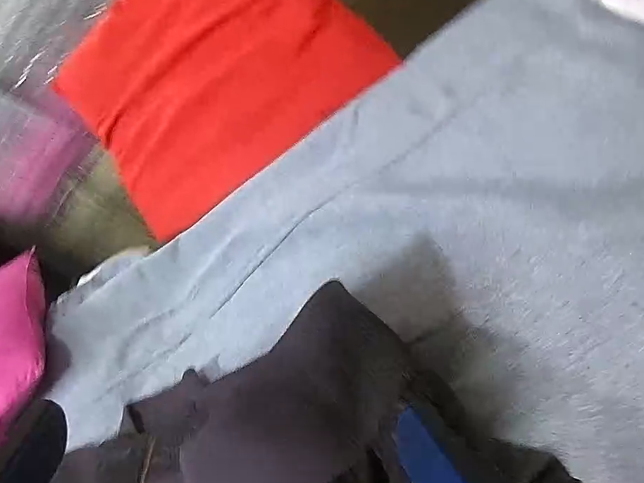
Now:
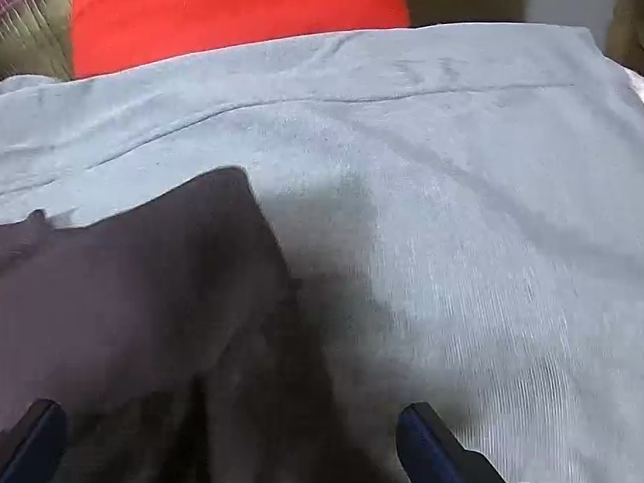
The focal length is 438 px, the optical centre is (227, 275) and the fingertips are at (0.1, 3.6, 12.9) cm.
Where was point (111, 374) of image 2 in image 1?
[305, 475]
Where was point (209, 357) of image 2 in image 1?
[371, 429]
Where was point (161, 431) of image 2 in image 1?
out of view
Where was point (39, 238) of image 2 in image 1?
[202, 392]
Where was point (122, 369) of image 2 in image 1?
[311, 468]
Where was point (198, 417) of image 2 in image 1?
[381, 476]
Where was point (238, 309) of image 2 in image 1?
[375, 389]
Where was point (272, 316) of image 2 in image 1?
[403, 379]
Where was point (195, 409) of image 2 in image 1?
[376, 471]
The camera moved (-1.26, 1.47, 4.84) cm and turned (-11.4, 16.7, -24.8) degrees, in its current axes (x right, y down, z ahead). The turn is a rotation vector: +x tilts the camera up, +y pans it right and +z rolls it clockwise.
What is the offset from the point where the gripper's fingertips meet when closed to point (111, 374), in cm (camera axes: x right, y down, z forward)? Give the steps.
In image 1: (305, 475)
Lens distortion: too large to triangulate
Depth by eye ≈ 16.6 cm
Right of the camera ≈ -4.6 cm
Down from the camera ≈ 3.9 cm
Offset = (right, down, depth) − fingertips = (-4.6, 3.9, 16.6) − (0.1, 3.6, 12.9) = (-4.7, 0.3, 3.7) cm
Between the fingers? no
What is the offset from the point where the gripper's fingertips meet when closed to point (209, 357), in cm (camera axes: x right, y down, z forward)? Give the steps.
In image 1: (371, 429)
Lens distortion: too large to triangulate
Depth by eye ≈ 16.7 cm
Right of the camera = (x − centre x) × depth / focal length = (209 − 227) × 16.7 / 438 = -0.7 cm
Down from the camera = (y − centre y) × depth / focal length = (357 − 275) × 16.7 / 438 = 3.1 cm
Offset = (right, down, depth) − fingertips = (-0.7, 3.1, 16.7) − (0.1, 3.6, 12.9) = (-0.8, -0.5, 3.8) cm
Between the fingers? no
